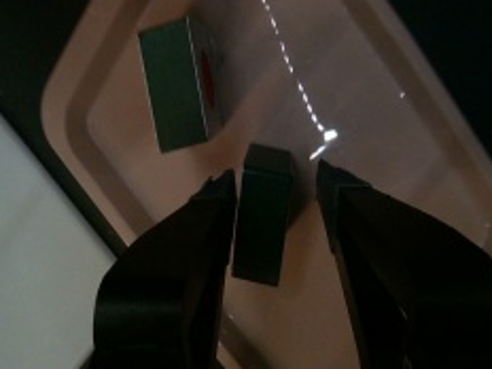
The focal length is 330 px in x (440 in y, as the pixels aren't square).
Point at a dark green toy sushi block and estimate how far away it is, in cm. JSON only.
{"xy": [270, 213], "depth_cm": 13.0}
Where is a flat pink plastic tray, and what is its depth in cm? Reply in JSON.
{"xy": [391, 85], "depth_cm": 16.2}
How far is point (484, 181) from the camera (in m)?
0.158
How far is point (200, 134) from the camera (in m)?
0.131
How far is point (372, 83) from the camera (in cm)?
16.3
